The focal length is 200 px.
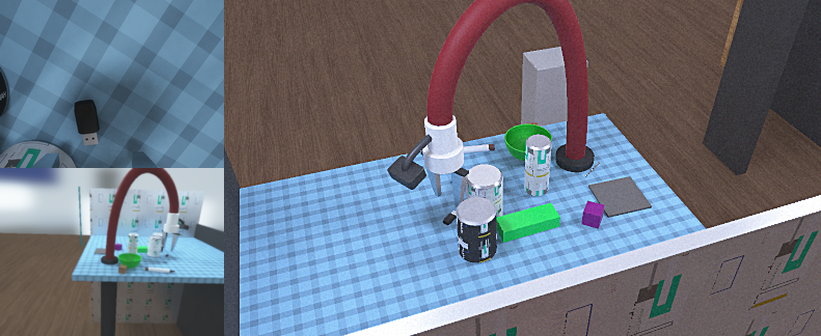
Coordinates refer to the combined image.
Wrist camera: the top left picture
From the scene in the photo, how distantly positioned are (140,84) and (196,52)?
0.049 metres

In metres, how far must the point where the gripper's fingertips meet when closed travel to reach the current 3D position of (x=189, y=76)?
0.094

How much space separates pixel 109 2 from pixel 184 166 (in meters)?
0.154

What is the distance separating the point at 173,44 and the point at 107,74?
0.179 feet

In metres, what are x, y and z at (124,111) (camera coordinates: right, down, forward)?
(0.010, 0.023, 0.169)

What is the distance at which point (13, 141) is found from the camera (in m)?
0.176

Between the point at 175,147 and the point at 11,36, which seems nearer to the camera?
the point at 11,36

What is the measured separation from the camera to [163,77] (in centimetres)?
16.1

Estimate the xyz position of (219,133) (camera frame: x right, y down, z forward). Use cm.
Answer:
(9.3, 4.3, 17.6)

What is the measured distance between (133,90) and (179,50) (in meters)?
0.046

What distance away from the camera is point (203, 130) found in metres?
0.175

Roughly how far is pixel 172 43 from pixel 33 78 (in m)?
0.111

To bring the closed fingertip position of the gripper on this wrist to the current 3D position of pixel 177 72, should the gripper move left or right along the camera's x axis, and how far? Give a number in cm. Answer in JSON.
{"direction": "right", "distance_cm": 6.2}

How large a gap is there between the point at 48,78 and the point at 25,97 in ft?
0.081

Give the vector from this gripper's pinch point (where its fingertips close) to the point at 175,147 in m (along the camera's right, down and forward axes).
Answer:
(0.066, 0.008, 0.048)

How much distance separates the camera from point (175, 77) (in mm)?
161

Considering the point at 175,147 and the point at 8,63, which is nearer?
the point at 8,63

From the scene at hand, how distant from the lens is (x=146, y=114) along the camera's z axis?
6.69 inches

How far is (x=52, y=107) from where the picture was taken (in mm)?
168

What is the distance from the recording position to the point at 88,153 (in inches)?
7.09

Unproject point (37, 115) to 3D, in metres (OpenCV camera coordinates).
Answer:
(-0.062, 0.026, 0.170)

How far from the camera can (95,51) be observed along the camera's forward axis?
155mm

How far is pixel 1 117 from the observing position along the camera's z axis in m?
0.170
